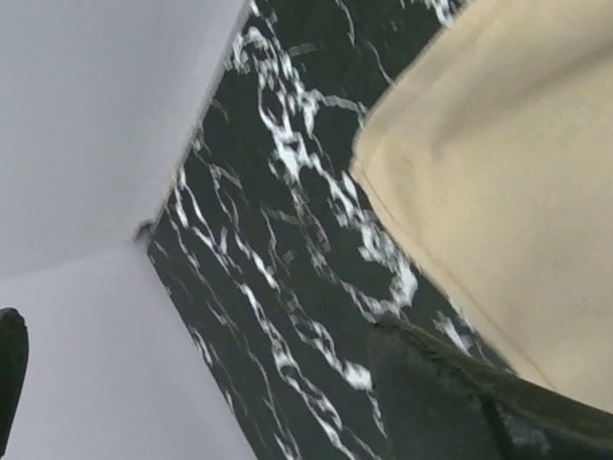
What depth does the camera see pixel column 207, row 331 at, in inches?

20.7in.

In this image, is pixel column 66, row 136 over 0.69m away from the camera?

No

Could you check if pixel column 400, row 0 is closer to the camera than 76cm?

Yes

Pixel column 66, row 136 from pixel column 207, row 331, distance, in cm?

I get 21.6cm.

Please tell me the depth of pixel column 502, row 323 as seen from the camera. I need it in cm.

Looks like 30.4cm.

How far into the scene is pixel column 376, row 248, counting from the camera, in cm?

Roughly 35.8cm from the viewpoint.

